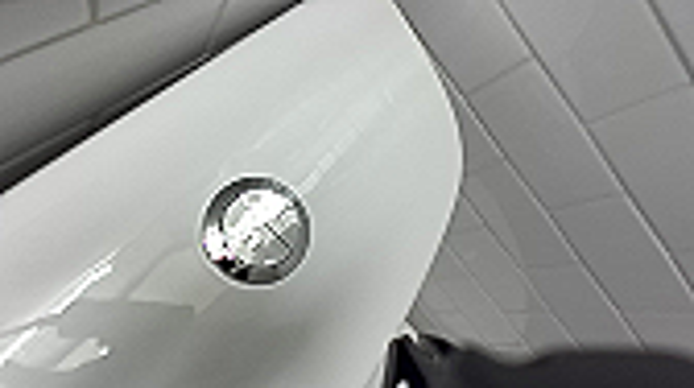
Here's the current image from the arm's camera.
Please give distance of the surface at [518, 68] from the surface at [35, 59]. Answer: 13.9 inches.
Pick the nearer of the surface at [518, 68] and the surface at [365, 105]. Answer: The surface at [365, 105].
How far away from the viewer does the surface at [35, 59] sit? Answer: 5.8 inches.
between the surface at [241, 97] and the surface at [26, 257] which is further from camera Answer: The surface at [241, 97].
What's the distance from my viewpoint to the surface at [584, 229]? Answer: 15.6 inches.
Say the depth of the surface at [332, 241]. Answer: 9.2 inches.
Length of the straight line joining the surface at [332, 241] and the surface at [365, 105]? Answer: 4.2 inches.
